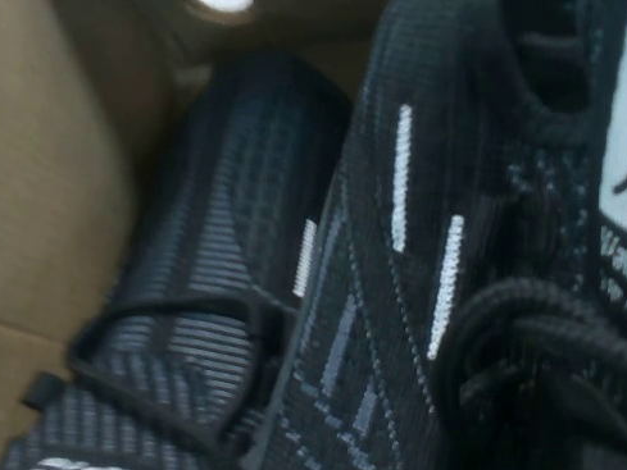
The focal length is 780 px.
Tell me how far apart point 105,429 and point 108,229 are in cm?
10.4

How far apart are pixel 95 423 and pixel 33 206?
82 millimetres

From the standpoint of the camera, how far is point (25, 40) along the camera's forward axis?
0.240 m

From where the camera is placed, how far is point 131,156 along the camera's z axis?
0.958 feet

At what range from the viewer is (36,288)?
0.798 feet

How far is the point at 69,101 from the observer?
10.22 inches

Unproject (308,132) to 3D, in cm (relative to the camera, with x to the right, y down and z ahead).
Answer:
(-0.2, -3.2, 24.2)

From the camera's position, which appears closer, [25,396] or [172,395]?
[172,395]

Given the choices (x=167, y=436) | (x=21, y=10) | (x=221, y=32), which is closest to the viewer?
(x=167, y=436)

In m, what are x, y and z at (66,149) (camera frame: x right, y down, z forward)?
(-0.081, -0.028, 0.257)

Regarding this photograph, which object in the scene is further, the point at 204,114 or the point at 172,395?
the point at 204,114

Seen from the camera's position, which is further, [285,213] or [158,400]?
[285,213]

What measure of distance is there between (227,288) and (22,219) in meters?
0.071

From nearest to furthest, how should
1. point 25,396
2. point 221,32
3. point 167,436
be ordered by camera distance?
point 167,436
point 25,396
point 221,32

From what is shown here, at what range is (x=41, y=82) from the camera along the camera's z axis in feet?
0.809

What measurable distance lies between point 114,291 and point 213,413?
2.75 inches

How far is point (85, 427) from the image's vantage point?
0.192m

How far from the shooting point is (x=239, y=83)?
25.7cm

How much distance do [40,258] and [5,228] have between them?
0.057 feet

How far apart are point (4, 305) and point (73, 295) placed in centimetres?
3.1

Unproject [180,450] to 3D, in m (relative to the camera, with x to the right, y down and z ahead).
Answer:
(-0.031, 0.051, 0.182)

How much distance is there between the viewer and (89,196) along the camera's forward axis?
0.269 m

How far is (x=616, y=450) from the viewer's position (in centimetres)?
8.5
